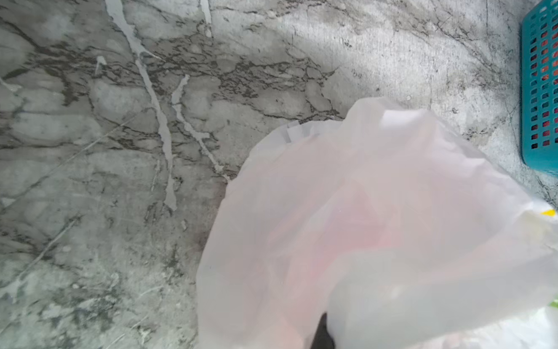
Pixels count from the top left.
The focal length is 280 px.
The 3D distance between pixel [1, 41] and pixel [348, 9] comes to 20.7 centimeters.
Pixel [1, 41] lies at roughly 15.9 centimeters from the camera.
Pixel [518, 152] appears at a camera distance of 28.7 centimeters.
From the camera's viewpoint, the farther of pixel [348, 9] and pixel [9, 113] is pixel [348, 9].
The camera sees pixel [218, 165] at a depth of 18.3 centimeters.
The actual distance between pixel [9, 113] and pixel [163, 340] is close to 12.7 centimeters.
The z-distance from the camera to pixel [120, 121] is 17.0 centimeters.
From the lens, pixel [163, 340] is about 16.8 centimeters away.
